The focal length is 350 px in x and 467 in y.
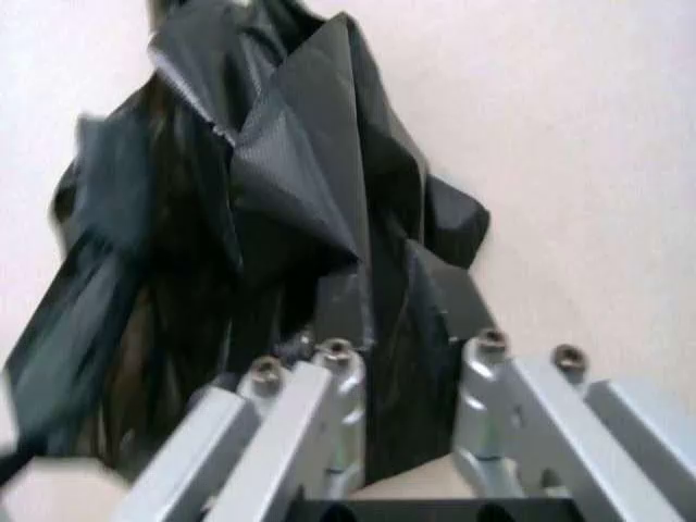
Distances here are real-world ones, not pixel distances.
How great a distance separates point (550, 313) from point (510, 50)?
170mm

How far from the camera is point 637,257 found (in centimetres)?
28.5

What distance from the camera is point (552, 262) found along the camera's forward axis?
0.300 metres

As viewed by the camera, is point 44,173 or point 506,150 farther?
point 44,173

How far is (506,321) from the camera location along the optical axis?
0.321 metres

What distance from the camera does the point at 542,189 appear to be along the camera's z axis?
0.290 meters

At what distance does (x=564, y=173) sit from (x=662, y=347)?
0.141 meters

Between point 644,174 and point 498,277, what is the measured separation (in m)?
0.122

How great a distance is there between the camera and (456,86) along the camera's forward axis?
0.943 feet

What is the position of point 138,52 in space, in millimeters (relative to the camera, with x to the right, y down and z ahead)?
(-199, -153, 336)

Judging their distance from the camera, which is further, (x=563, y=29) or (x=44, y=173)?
(x=44, y=173)

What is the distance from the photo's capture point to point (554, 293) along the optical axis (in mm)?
305

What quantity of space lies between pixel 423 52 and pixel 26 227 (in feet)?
1.519

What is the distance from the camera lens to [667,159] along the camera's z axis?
0.877 feet

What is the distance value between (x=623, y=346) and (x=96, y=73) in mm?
529

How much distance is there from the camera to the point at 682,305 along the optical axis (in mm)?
285

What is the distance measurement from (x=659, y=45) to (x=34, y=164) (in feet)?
1.933

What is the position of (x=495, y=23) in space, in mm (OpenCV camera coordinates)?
(117, -140, 272)

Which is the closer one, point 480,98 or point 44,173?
point 480,98

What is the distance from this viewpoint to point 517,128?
0.284 m

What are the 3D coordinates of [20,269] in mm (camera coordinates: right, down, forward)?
(-394, 5, 422)
